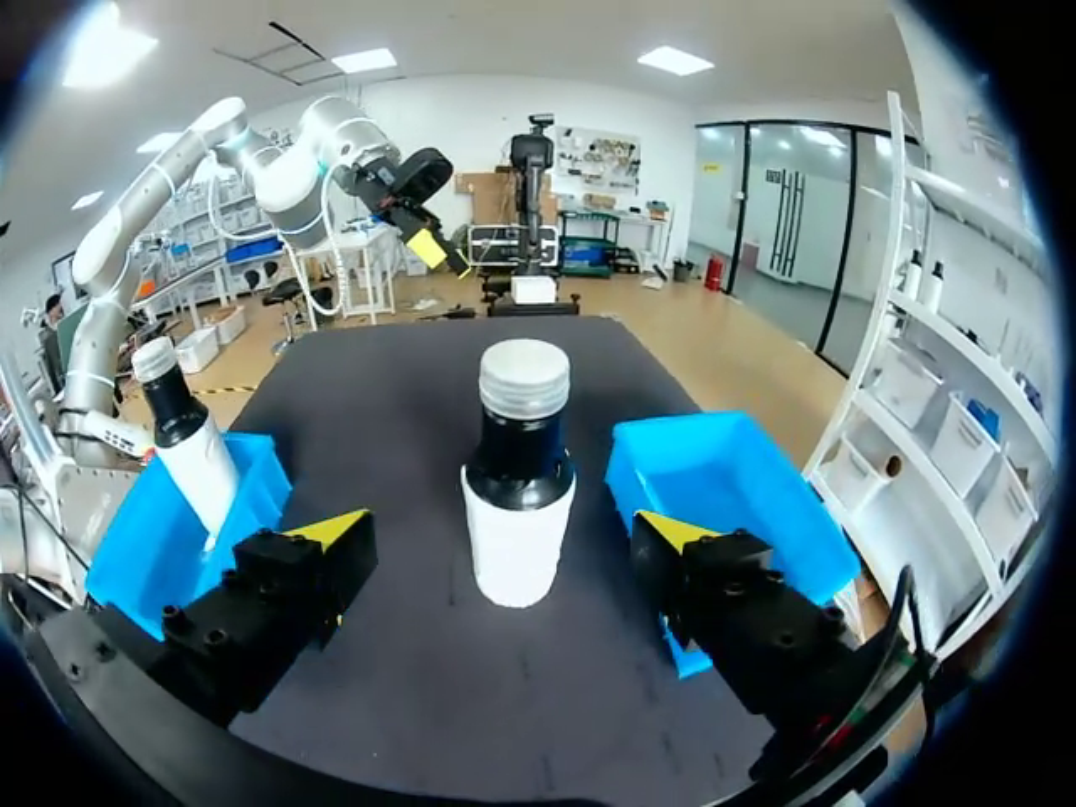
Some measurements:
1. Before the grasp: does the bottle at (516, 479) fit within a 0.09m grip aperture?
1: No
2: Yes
2
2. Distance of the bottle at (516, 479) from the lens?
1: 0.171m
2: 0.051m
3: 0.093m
1
